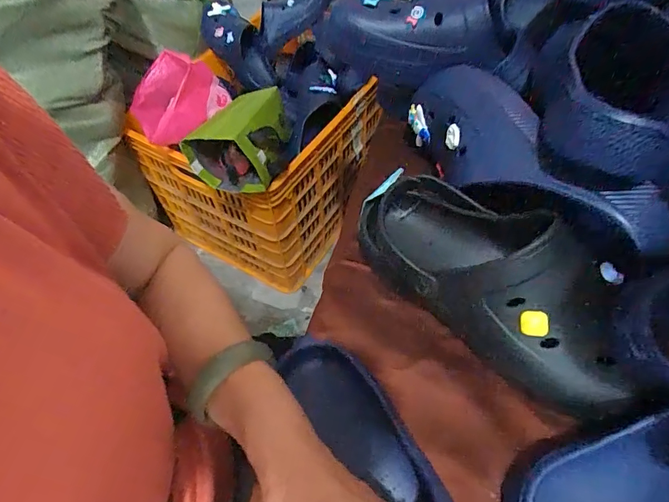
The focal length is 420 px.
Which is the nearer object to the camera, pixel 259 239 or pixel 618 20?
pixel 618 20

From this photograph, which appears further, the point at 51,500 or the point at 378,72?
the point at 378,72

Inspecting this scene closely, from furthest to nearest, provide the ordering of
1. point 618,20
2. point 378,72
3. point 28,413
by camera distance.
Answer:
point 378,72 > point 618,20 > point 28,413

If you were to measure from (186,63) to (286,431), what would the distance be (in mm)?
790

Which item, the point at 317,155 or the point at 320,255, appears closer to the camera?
the point at 317,155

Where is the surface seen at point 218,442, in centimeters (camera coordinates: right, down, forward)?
(-10.0, 16.5, 35.5)

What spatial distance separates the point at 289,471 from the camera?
0.214 meters

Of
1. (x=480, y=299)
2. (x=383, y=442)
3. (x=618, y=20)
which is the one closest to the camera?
(x=383, y=442)

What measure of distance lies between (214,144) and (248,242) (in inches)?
11.97

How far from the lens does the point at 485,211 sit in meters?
0.381

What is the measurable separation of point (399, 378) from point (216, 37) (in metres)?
1.060

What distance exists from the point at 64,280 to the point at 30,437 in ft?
0.229

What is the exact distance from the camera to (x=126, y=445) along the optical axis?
0.213 metres

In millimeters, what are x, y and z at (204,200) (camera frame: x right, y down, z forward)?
(-310, -122, 978)

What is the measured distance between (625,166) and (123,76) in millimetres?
1147

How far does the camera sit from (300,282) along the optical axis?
1.108m

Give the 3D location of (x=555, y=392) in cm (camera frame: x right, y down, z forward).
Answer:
(16.5, 10.6, 32.5)

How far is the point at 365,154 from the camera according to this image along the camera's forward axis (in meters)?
1.098

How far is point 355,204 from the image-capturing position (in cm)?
117.2

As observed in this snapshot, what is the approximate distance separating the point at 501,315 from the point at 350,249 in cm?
16.3

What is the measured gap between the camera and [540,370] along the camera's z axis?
0.325 m

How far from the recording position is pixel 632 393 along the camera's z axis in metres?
0.309

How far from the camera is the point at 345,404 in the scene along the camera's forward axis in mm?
316
